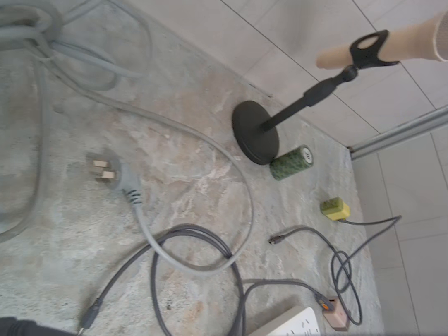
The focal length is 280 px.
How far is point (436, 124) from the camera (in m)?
0.662
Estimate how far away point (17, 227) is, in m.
0.235
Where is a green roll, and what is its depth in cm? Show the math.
Position in the image: (295, 161)
Opposite edges: (271, 173), (311, 153)
Apparent span = √((311 − 271)² + (173 − 153)²) = 45 px
True span ≈ 7.4 cm
Depth = focal length × true span / apparent span = 280 × 7.4 / 45 = 46.0 cm
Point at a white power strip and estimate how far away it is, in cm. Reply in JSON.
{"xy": [298, 323], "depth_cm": 40.0}
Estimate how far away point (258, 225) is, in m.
0.446
